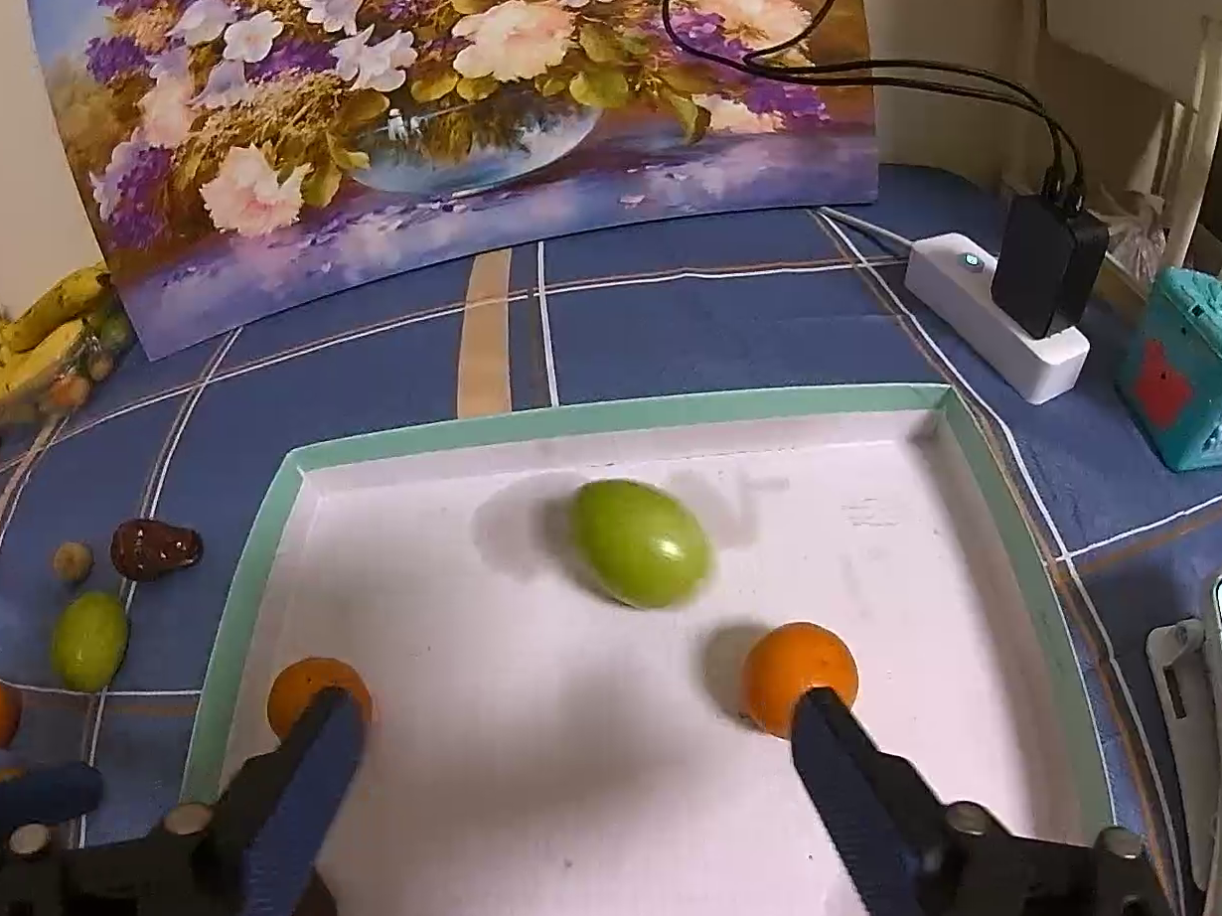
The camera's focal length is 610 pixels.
width of the green fruit near (640, 542)? 1.9 inches
Between the green fruit near (640, 542) and the flower painting near (455, 74), how far is it? 12.7 inches
